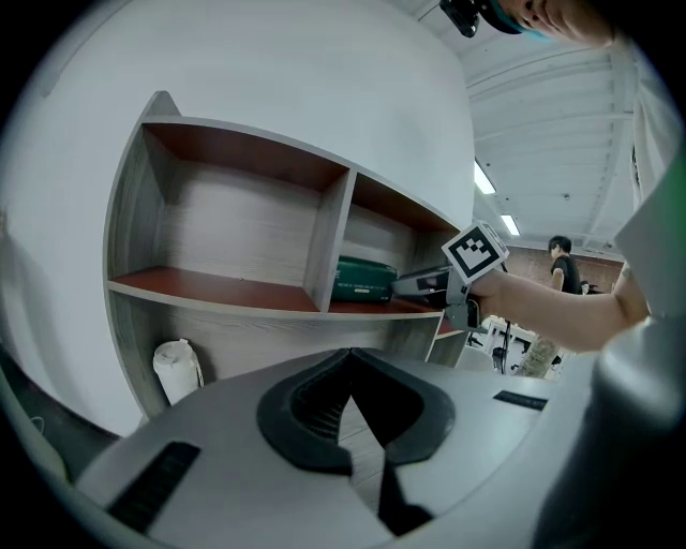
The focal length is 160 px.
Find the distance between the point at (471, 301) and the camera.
Roughly 20.8 centimeters.
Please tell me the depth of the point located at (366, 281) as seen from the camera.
Estimated at 30.0 centimeters.
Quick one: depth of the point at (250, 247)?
Roughly 27.5 centimeters.
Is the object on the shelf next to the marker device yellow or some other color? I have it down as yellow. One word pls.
Green
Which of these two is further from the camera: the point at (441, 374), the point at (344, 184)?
the point at (344, 184)
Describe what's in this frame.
A fisheye view past dark gripper jaws shows a wooden shelf unit with a green object in it, a white roll-like item lower down, a hand holding a device with a black-and-white marker, and another person in the background.
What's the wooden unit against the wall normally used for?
It's normally used for storing or displaying items on its shelves.
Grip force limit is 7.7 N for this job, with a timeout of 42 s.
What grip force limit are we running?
The grip force limit is 7.7 N.
